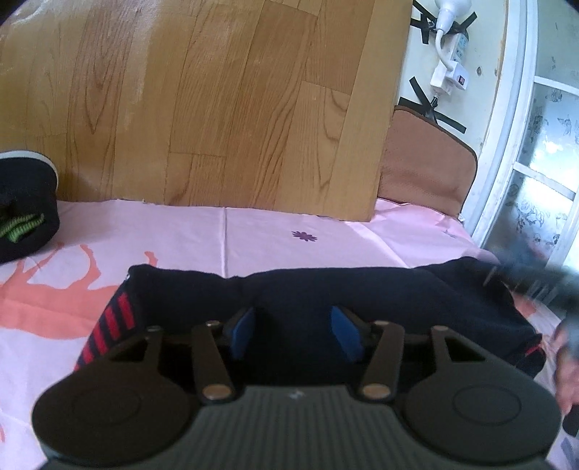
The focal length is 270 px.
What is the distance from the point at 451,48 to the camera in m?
0.338

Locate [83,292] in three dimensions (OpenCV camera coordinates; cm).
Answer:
(-16.4, 3.3, 15.8)

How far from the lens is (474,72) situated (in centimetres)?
42.5

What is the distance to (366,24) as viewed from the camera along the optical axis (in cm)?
31.4

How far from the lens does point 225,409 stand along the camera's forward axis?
5.1cm

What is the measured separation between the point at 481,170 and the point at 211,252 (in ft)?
2.212

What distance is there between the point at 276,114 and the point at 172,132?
153mm

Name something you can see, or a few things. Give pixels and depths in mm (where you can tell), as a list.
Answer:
- smooth pink bedsheet [180,231]: 290 mm
- dark navy knitted garment [325,289]
- glossy wood-grain board [216,101]: 321 mm

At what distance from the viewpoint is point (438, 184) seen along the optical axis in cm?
52.8

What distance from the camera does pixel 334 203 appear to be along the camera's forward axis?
1.500ft

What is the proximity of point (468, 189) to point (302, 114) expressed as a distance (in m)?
0.488

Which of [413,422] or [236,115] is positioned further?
[236,115]

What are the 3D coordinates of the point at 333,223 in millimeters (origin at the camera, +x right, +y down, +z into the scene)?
(61, -42, 443)

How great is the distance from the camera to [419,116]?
1.408 ft

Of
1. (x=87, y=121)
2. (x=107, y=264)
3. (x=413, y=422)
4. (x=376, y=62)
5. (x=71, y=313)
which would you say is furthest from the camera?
(x=376, y=62)

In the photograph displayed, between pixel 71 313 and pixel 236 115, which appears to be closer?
pixel 71 313

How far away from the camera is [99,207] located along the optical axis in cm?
29.3

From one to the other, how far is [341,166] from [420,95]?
227mm
